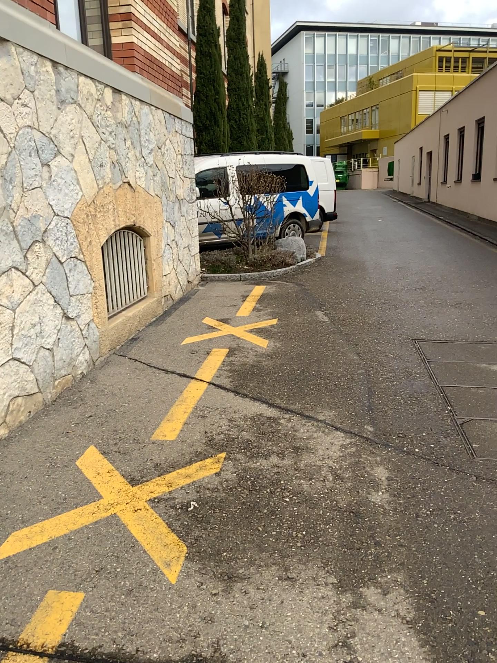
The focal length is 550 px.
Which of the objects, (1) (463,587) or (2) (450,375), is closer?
(1) (463,587)

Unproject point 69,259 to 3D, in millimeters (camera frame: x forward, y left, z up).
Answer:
(3988, 1285, 472)

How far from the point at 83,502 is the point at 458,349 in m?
3.42

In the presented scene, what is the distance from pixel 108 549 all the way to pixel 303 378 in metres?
2.21

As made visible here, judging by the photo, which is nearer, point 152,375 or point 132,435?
point 132,435

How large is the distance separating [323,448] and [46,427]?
170cm

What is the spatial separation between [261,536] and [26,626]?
3.11 feet

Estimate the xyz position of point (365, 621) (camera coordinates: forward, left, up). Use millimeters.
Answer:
(1902, -406, -1026)

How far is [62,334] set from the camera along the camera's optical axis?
387 cm

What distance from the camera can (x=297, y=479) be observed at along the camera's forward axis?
2.78 m

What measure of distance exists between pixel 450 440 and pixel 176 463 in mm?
1581

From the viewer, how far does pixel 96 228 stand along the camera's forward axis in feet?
14.6

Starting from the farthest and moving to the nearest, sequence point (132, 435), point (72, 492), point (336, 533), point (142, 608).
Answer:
point (132, 435) > point (72, 492) > point (336, 533) > point (142, 608)

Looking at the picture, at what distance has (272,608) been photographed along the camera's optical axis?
77.5 inches

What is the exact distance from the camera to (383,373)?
167 inches

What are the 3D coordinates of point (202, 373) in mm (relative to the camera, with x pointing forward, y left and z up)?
(4285, 354, -379)

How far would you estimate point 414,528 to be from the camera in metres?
2.38

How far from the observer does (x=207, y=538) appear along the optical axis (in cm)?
234

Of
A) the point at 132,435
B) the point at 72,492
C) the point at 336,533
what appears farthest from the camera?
the point at 132,435

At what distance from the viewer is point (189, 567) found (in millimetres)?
2182

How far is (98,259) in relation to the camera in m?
4.48

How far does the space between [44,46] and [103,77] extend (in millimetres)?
765
